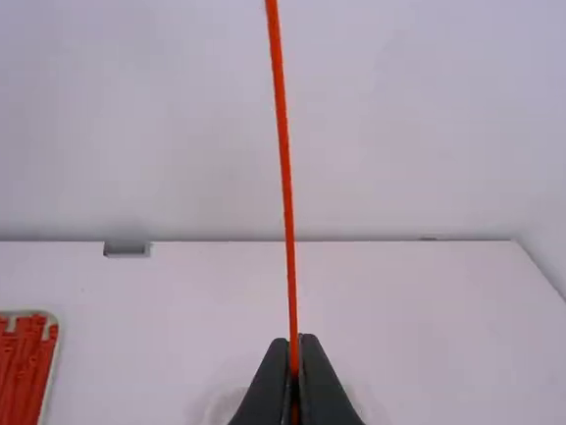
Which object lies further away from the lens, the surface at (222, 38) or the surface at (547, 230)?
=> surface at (547, 230)
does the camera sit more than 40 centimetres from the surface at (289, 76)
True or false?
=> true
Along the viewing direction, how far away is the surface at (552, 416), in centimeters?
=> 54.8
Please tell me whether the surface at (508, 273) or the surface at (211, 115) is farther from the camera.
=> surface at (508, 273)
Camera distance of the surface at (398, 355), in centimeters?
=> 56.3
